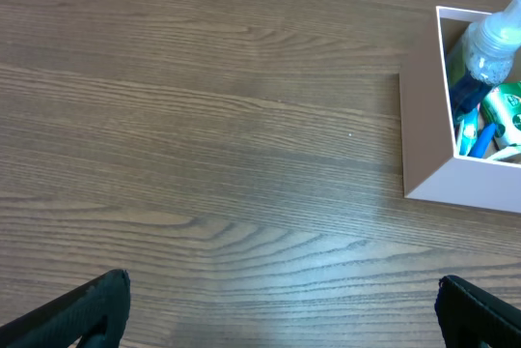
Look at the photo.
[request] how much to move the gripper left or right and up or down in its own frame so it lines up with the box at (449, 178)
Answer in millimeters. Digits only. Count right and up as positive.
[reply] [153, -59]
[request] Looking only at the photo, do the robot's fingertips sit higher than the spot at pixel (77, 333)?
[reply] yes
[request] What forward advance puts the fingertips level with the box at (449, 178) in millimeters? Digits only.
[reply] 190
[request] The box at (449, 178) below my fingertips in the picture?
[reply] no
